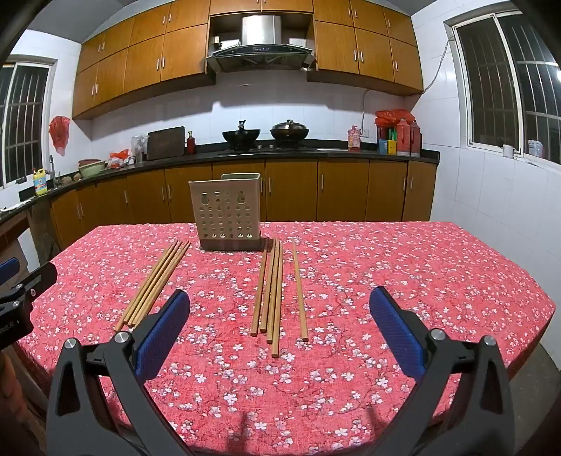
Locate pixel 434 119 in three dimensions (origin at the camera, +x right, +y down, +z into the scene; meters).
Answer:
(1.432, -1.001, 1.437)

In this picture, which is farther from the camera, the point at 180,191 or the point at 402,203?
the point at 402,203

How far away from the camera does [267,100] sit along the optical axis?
1786 mm

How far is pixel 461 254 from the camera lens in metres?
0.376

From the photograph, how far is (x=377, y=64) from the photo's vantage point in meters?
1.368

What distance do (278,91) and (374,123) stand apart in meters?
1.035

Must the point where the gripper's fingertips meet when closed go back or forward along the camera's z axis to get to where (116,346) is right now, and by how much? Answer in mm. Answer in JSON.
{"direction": "back", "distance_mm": 75}

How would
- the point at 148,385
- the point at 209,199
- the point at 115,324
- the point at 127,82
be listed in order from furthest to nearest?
1. the point at 127,82
2. the point at 209,199
3. the point at 115,324
4. the point at 148,385

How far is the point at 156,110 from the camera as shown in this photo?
170.3cm

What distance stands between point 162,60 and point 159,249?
1.830m

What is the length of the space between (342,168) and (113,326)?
1.588 m

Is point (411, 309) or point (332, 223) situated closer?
point (411, 309)

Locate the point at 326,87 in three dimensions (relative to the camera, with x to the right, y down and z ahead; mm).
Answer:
(450, -1375, 1768)

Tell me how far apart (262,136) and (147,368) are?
2.064 meters

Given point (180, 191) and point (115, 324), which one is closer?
point (115, 324)

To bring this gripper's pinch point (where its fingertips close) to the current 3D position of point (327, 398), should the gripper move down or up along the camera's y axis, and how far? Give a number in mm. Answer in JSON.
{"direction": "down", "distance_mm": 122}

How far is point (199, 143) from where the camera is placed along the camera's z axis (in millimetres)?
1880

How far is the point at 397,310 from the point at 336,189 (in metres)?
1.571

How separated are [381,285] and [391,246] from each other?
0.160 m

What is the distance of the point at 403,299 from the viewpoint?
270mm

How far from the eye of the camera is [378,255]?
0.403m

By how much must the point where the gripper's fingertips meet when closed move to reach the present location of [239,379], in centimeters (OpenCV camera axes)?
(-4.1, 11.3, 4.5)

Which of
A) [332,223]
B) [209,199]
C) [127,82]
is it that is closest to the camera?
[209,199]

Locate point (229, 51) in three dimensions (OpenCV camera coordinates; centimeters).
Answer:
(-38.9, -136.0, 122.4)

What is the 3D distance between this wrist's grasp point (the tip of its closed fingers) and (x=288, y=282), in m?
0.206

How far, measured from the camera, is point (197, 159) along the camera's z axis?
1.418 meters

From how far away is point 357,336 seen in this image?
0.729 ft
